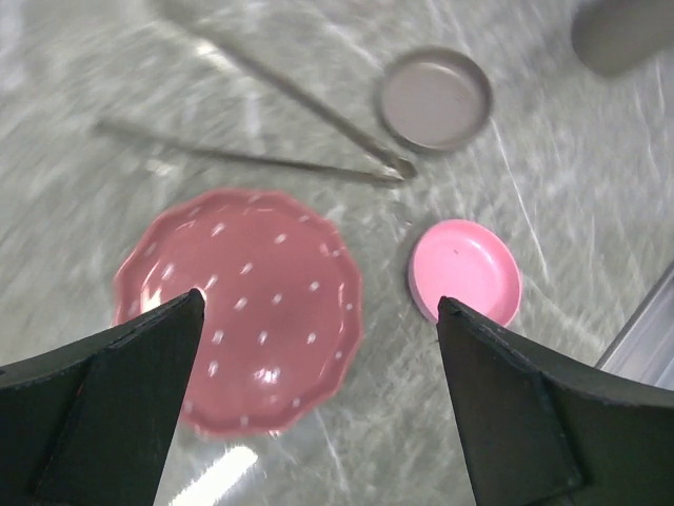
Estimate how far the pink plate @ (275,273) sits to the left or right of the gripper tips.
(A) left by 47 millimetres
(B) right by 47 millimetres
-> A
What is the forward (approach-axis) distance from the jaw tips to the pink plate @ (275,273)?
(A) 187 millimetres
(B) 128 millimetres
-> B
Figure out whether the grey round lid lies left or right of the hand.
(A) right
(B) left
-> A
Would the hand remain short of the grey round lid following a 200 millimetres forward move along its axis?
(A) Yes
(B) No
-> A
